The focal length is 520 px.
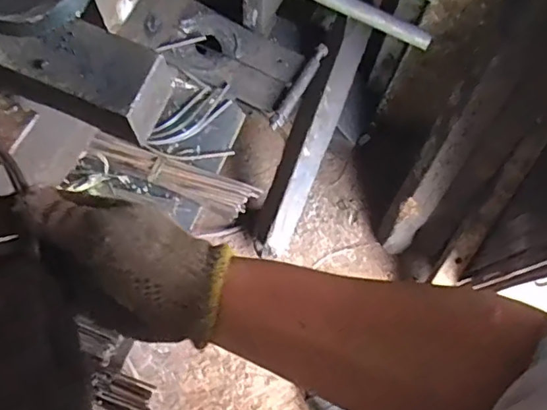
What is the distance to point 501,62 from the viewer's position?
0.856 m

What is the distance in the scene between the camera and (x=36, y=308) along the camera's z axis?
272 millimetres

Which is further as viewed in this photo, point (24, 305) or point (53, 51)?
point (53, 51)

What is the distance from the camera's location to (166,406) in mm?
1200

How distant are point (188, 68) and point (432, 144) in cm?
50.2

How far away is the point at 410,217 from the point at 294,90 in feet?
1.336

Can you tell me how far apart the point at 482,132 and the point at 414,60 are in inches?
9.62

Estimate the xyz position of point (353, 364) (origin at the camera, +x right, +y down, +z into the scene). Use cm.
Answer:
(4.8, 9.6, 31.5)

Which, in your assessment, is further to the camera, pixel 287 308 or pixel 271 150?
pixel 271 150

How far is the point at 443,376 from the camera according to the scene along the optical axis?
30.4cm

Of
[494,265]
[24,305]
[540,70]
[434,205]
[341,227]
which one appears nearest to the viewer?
[24,305]

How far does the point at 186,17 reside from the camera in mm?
1027

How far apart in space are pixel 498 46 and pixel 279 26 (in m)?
0.523

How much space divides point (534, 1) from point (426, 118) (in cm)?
40.2

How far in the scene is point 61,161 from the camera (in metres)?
0.517

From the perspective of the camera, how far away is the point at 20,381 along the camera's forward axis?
0.825 ft

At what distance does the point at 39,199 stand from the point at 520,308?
29.1 centimetres

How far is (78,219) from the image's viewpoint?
0.300 m

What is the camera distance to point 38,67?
321mm

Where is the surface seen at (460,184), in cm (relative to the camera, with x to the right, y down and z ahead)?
(37.9, -4.1, 106.1)

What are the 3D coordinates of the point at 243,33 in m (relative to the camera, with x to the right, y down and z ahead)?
(-0.059, -0.334, 1.024)

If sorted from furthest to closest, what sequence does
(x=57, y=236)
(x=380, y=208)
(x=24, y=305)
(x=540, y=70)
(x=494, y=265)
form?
(x=380, y=208), (x=494, y=265), (x=540, y=70), (x=57, y=236), (x=24, y=305)

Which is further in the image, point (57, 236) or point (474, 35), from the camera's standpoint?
point (474, 35)
